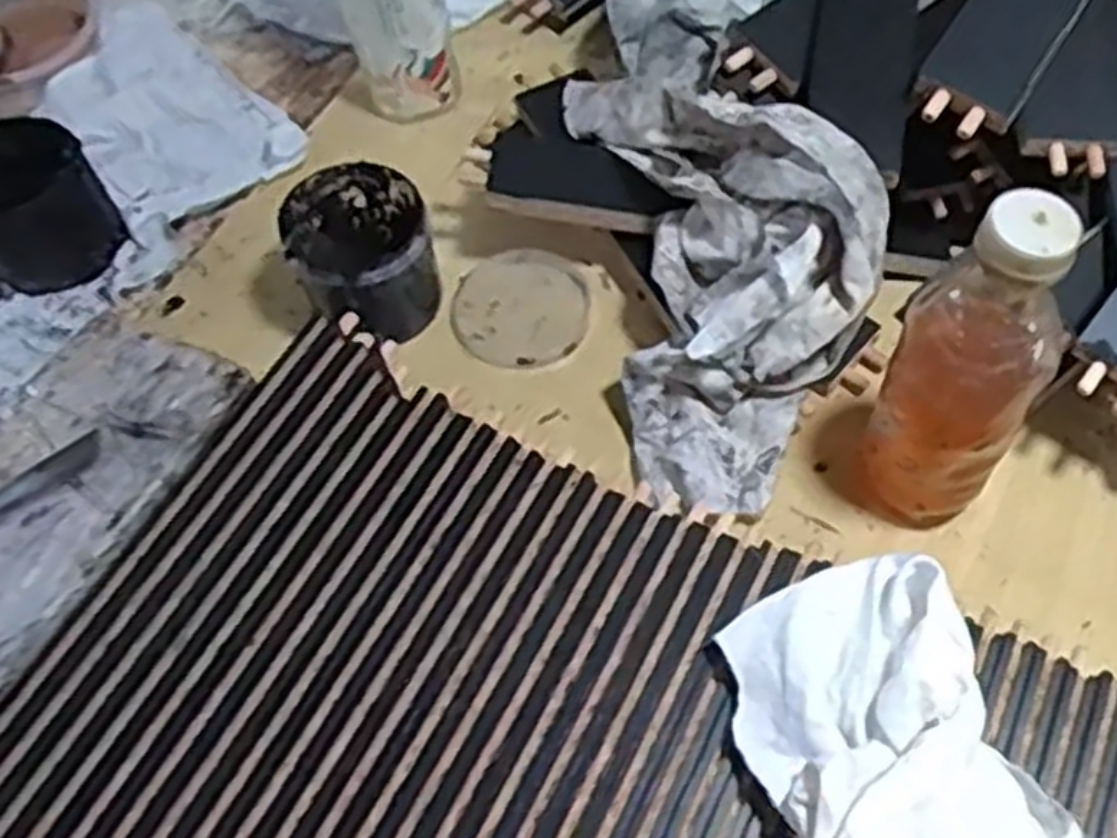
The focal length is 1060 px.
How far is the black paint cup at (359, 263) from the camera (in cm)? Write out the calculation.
Edge pixels: (377, 163), (377, 340)
Real span ≈ 10.3 cm
Span in the image = 340 - 163 = 177 px
Depth = focal length × real span / span in the image = 1060 × 10.3 / 177 = 61.7 cm
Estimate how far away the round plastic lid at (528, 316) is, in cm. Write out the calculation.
Edge pixels: (449, 310), (590, 310)
Real span ≈ 8.6 cm
Span in the image = 590 - 449 = 141 px
Depth = focal length × real span / span in the image = 1060 × 8.6 / 141 = 64.7 cm
